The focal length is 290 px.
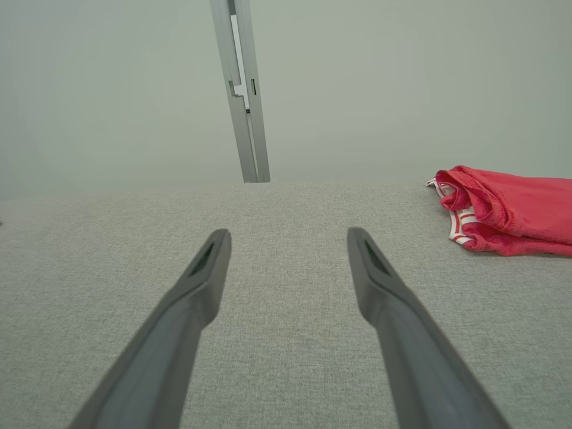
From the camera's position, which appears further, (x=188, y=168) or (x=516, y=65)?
(x=188, y=168)

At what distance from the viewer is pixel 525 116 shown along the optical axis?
662mm

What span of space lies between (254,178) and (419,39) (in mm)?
496

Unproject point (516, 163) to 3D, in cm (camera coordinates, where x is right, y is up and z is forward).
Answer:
(56.3, 12.4, 71.7)

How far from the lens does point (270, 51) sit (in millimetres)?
650

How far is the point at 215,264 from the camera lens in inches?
3.55

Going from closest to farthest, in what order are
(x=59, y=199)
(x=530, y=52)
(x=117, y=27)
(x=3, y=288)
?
(x=3, y=288), (x=59, y=199), (x=530, y=52), (x=117, y=27)

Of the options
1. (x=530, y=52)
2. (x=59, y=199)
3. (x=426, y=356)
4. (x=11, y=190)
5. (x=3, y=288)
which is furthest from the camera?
(x=11, y=190)

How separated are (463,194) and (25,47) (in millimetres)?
1012

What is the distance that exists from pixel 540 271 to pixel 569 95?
0.620 metres

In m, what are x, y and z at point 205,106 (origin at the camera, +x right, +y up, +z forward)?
(-0.201, 0.270, 0.726)

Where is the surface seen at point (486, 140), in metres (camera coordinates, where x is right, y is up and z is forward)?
(0.474, 0.174, 0.698)

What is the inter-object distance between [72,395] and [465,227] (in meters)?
0.376

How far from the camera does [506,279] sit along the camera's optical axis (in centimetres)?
26.0

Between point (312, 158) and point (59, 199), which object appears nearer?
point (59, 199)

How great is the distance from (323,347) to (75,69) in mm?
877

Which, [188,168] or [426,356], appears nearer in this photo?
[426,356]

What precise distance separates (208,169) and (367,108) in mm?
442

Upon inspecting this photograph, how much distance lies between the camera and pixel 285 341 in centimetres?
22.4

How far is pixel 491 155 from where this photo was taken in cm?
71.4

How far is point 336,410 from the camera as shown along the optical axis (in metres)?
0.183

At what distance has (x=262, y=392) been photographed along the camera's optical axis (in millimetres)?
195

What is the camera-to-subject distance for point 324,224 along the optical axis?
1.147 ft
